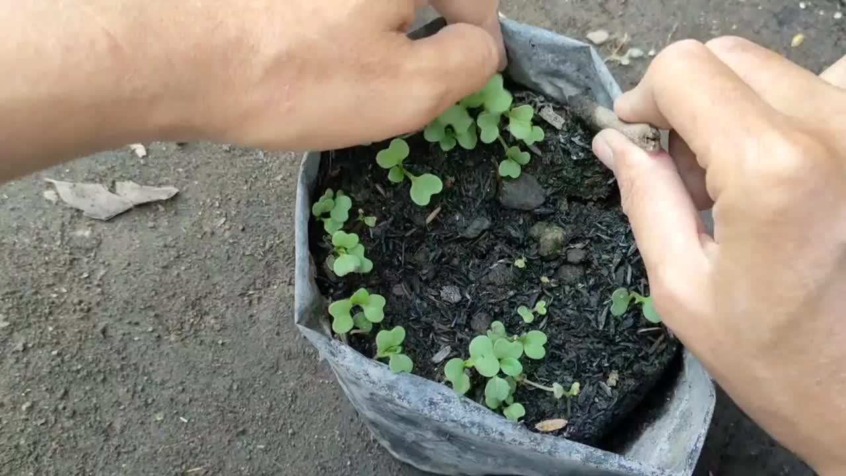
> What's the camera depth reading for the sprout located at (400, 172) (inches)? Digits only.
18.5
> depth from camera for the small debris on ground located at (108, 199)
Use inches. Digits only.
24.8
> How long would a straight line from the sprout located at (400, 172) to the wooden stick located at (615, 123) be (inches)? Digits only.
3.7
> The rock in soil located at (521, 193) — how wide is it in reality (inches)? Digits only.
0.8
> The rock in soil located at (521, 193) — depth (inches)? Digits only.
18.9
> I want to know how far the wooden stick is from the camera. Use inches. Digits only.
17.4
